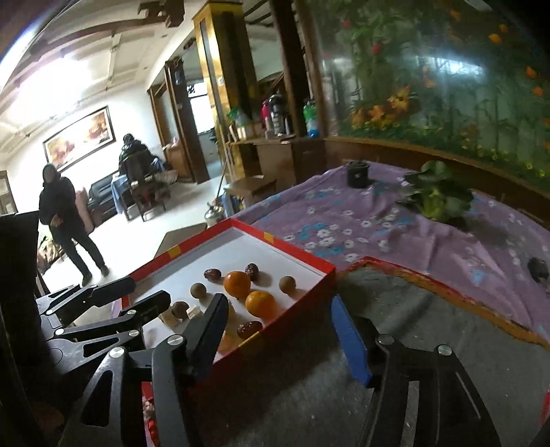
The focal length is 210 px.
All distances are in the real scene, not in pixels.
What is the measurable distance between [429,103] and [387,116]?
30.3 cm

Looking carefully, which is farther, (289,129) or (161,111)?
(161,111)

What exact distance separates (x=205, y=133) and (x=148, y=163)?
5.601 feet

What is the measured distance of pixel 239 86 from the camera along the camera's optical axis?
1720mm

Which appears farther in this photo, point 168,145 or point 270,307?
point 168,145

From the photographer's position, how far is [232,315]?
24.4 cm

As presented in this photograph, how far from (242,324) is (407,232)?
0.315 metres

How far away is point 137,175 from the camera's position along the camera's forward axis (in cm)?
241.9

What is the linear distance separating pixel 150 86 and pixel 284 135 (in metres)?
4.206

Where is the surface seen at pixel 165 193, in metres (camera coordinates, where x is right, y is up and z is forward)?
(-1.940, 0.888, 3.236)

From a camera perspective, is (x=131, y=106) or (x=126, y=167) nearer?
(x=126, y=167)

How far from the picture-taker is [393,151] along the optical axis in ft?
3.519

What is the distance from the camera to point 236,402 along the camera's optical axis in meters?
0.159

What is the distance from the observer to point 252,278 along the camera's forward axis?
29.0cm

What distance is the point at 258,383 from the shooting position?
0.570ft

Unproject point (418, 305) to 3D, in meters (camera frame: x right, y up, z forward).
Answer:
(0.171, -0.074, 0.207)

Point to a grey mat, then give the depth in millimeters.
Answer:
(430, 327), 183 millimeters

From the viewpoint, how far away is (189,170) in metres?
3.554

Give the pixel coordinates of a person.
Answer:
(65,213)
